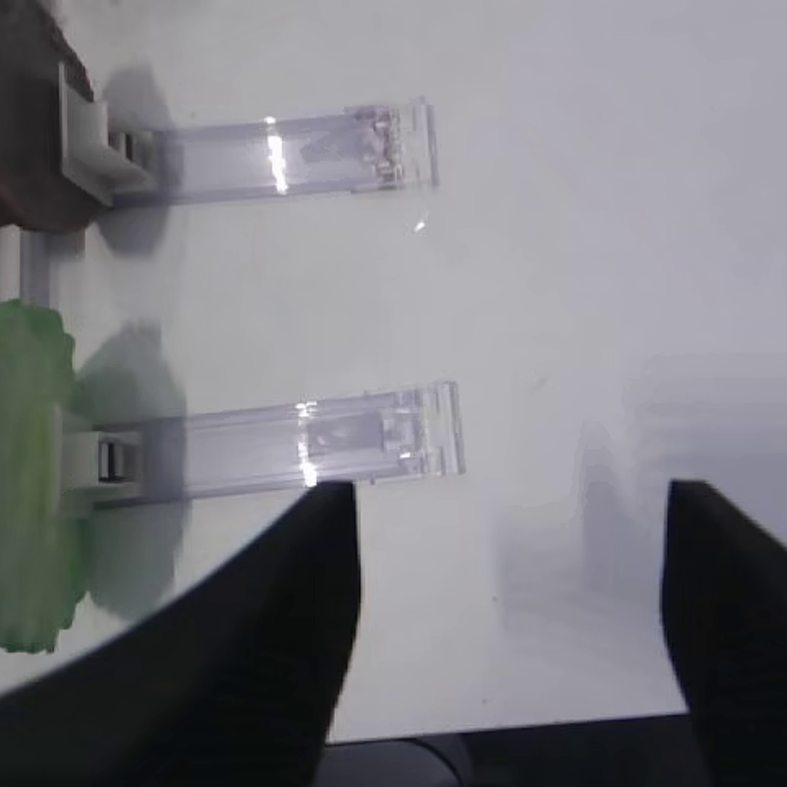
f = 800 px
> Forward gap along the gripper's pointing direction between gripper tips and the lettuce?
~12.2 cm
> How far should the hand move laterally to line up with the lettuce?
left 15.5 cm
